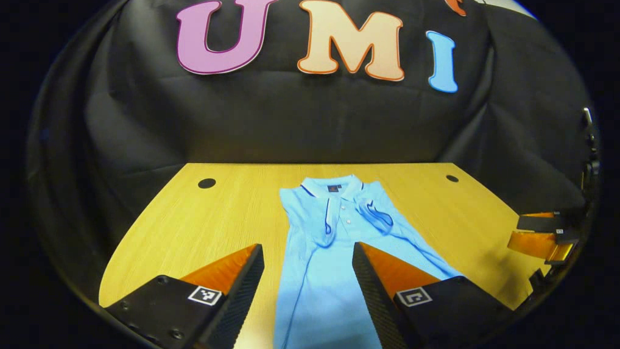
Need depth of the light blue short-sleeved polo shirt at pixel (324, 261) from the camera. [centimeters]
29.4 cm
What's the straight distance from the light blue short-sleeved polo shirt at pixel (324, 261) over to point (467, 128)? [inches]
33.3 in
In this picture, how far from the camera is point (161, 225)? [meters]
0.323 m
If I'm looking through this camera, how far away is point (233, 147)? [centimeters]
57.2 cm
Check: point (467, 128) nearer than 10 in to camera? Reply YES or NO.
NO
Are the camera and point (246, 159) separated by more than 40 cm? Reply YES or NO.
YES
